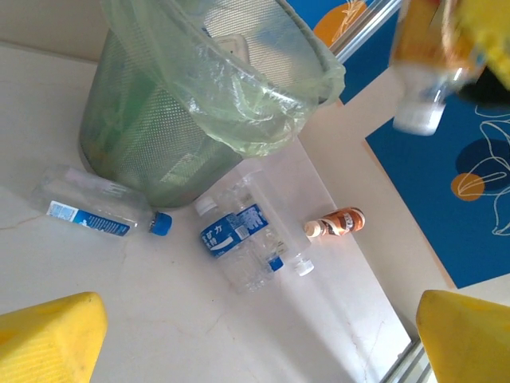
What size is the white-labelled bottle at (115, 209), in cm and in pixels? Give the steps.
Physical span ≈ 15.9 cm
Opposite edges: (39, 184), (169, 227)
Apparent span = √((169 - 39)² + (227 - 184)²) = 137 px
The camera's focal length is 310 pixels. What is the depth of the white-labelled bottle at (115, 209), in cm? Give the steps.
Depth = focal length · physical span / apparent span = 310 · 15.9 / 137 = 36.0 cm
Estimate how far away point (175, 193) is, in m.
0.434
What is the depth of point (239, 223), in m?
0.480
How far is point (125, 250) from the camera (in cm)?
41.1
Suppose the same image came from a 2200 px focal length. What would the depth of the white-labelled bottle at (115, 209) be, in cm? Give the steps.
Depth = focal length · physical span / apparent span = 2200 · 15.9 / 137 = 255.3 cm
